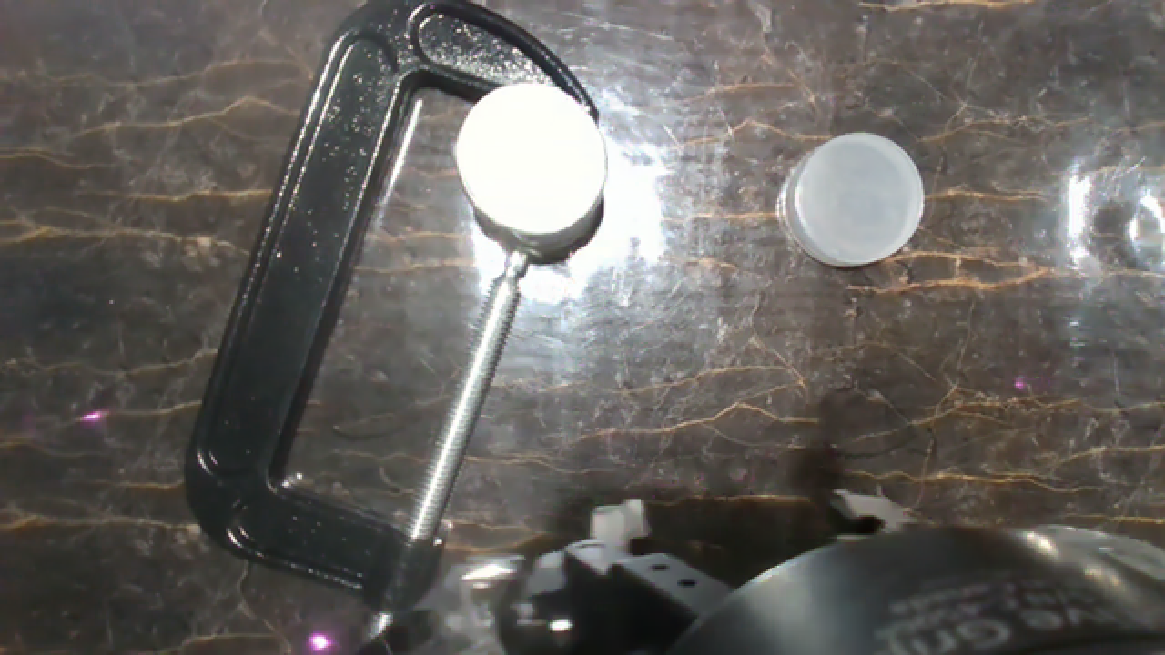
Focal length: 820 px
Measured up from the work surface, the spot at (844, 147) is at 1.7 cm.
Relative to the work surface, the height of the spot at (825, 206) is 1.5 cm.
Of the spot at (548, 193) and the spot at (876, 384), the spot at (876, 384) is lower.
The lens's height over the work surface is 42.6 cm.
